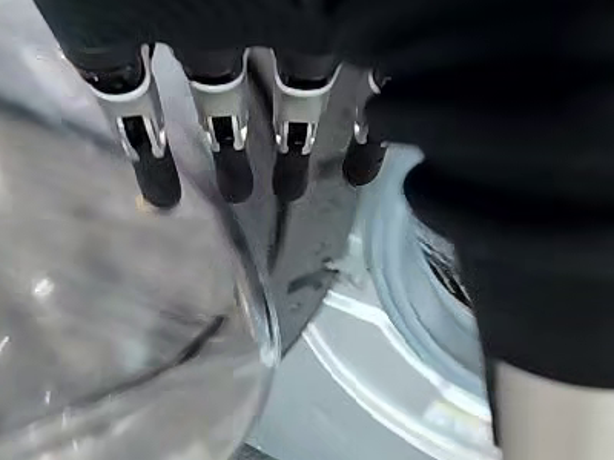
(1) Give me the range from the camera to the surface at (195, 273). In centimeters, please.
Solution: 25.6 centimeters
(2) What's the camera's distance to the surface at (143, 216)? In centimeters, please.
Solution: 26.5 centimeters
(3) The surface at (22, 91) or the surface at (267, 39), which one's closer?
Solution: the surface at (267, 39)
